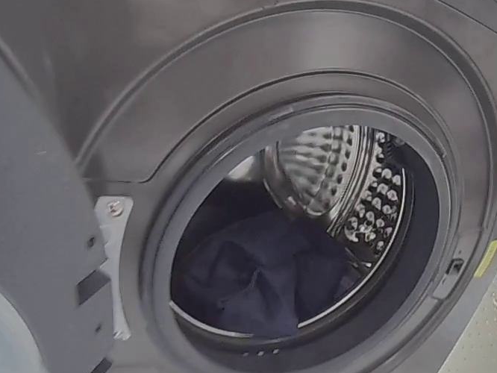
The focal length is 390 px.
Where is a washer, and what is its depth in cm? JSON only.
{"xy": [276, 13], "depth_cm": 22.0}
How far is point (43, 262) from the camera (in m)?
0.161
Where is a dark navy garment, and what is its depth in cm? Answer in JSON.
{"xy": [261, 275], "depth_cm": 49.5}
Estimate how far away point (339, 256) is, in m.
0.569
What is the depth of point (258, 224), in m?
0.533
